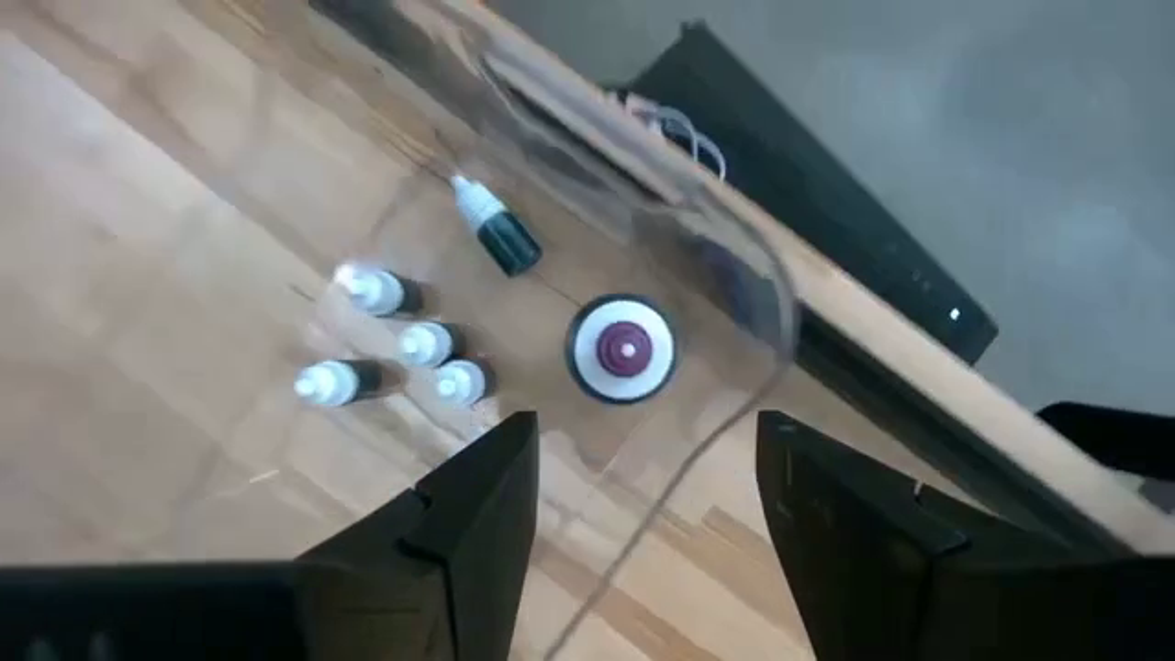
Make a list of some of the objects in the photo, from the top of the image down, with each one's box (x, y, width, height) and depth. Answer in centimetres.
small dropper bottle: [450, 174, 92, 103]; 24.4 cm
white round object: [334, 264, 72, 52]; 21.8 cm
white round object: [571, 299, 105, 103]; 16.1 cm
white round object: [398, 321, 55, 46]; 22.0 cm
white round object: [294, 360, 66, 48]; 22.0 cm
white round object: [435, 360, 52, 48]; 21.9 cm

